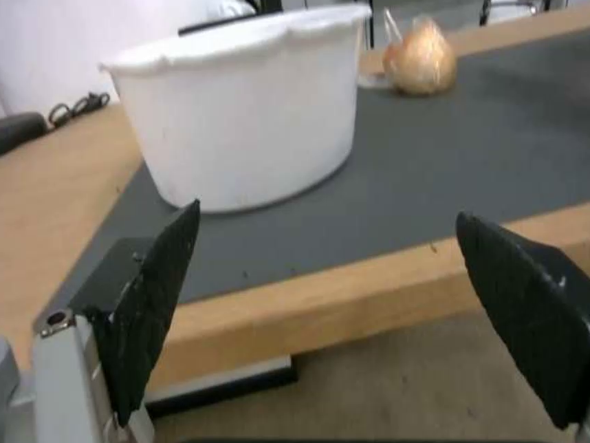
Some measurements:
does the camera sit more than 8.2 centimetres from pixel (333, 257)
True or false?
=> true
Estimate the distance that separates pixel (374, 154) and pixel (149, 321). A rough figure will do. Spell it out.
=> twenty-four centimetres
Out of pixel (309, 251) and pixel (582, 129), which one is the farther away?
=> pixel (582, 129)
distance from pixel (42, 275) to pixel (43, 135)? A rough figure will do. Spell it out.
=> forty-eight centimetres
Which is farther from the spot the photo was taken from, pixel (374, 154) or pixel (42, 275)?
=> pixel (374, 154)
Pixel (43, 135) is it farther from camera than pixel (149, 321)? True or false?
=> true
